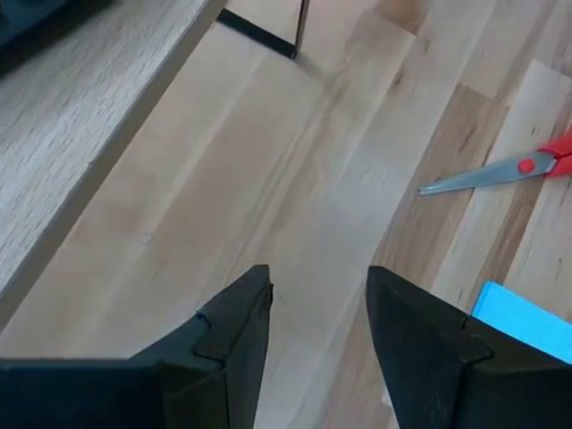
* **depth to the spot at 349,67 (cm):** 29.1
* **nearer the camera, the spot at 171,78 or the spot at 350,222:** spot at 171,78
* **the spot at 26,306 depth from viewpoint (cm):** 24.3
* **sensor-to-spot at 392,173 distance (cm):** 27.5
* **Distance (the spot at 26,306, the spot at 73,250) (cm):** 4.4
